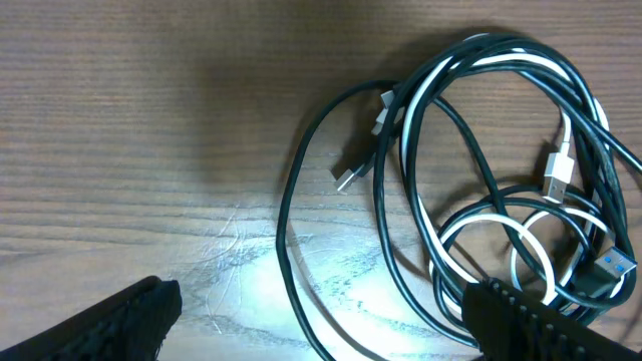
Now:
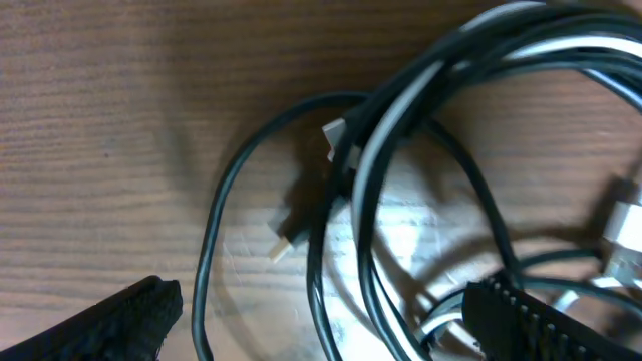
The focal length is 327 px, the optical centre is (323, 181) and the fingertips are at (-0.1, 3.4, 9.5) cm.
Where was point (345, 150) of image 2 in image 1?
[393, 107]
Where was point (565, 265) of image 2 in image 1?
[523, 193]
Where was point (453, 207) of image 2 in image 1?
[453, 159]
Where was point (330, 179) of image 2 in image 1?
[384, 125]
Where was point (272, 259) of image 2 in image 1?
[335, 190]
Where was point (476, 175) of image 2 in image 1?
[469, 136]
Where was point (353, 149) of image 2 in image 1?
[397, 107]
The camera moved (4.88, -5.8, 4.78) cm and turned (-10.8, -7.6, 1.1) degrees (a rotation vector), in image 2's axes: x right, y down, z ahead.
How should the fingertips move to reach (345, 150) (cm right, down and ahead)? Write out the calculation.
Match in image 1: (393, 107)
Lens distortion: small
Without the rotation = (393, 107) rotated by (10.8, 7.6, -1.1) degrees = (444, 32)
Shift in y = 32 - 150 = -118 px
Pixels from centre = 32 - 181 = -149 px
Depth = (focal length * move down - pixels from centre * move ahead) / shift = (327 * (-5.8) - (-149) * 4.78) / (-118) = (-1896.6 - (-712.22)) / (-118) = -1184.38 / (-118) = 10.0 cm
Right of the camera = (x - centre x) * depth / focal length = (345 - 323) * 10.0 / 327 = 0.7 cm
Down from the camera = (y - centre y) * depth / focal length = (150 - 181) * 10.0 / 327 = -0.9 cm
From the fingertips = (right, down, depth) - fingertips = (0.7, -0.9, 10.0) - (-0.1, 3.4, 9.5) = (0.8, -4.3, 0.5) cm
Would the fingertips close on that exact spot? no
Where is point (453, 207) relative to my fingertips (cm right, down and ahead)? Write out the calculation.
Match in image 1: (453, 159)
Lens distortion: small
Without the rotation = (453, 159) rotated by (10.8, 7.6, -1.1) degrees = (511, 89)
Shift in y = 89 - 207 = -118 px
Pixels from centre = 89 - 181 = -92 px
Depth = (focal length * move down - pixels from centre * move ahead) / shift = (327 * (-5.8) - (-92) * 4.78) / (-118) = (-1896.6 - (-439.76)) / (-118) = -1456.84 / (-118) = 12.3 cm
Right of the camera = (x - centre x) * depth / focal length = (453 - 323) * 12.3 / 327 = 4.9 cm
Down from the camera = (y - centre y) * depth / focal length = (207 - 181) * 12.3 / 327 = 1.0 cm
From the fingertips = (right, down, depth) - fingertips = (4.9, 1.0, 12.3) - (-0.1, 3.4, 9.5) = (5.0, -2.4, 2.8) cm
Would the fingertips close on that exact spot? no
